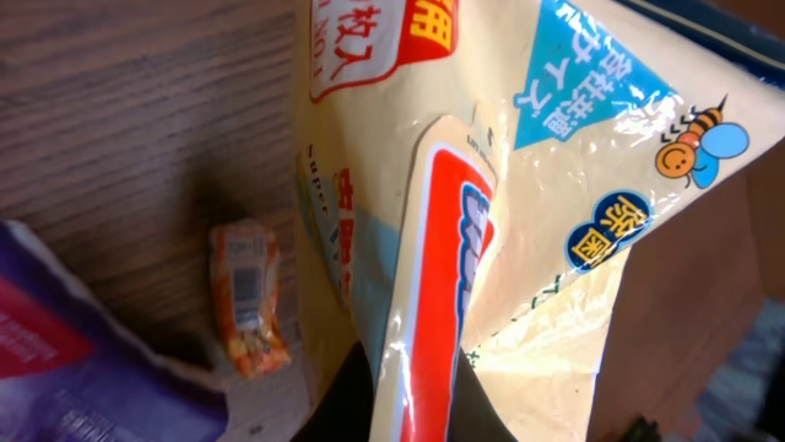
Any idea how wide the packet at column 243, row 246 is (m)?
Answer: About 0.027 m
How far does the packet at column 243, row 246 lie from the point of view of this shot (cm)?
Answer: About 18.2 cm
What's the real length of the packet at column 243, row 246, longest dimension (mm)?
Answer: About 73 mm
